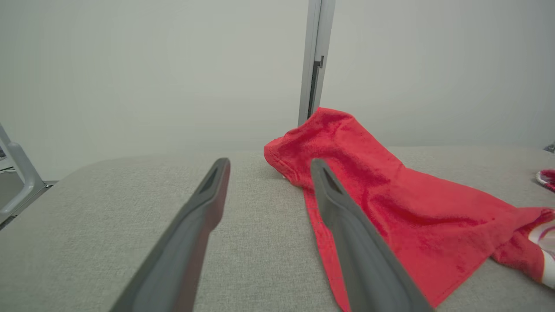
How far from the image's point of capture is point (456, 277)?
0.647ft

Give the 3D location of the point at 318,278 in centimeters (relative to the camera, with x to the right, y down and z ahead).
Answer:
(4.0, 12.4, 20.3)

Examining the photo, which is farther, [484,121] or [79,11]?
[484,121]

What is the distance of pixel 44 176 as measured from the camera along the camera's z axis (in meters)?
0.768

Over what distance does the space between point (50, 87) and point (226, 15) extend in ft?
1.896

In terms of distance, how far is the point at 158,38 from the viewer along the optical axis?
55.9 cm

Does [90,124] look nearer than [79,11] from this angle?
No

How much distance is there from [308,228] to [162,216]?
0.609 ft

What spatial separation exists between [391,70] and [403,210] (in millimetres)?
549

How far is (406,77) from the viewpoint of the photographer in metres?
0.651

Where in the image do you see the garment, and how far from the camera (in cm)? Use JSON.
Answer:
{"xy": [390, 203], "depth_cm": 24.0}

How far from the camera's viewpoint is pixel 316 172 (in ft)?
0.322

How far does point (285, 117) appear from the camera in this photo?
0.697 m

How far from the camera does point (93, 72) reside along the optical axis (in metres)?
0.591

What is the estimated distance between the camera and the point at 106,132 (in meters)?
0.691

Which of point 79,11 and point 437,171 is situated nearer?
point 437,171

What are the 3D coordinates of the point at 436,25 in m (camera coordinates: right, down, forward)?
(0.448, -0.352, 0.574)

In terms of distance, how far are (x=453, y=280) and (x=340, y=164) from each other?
16.0cm
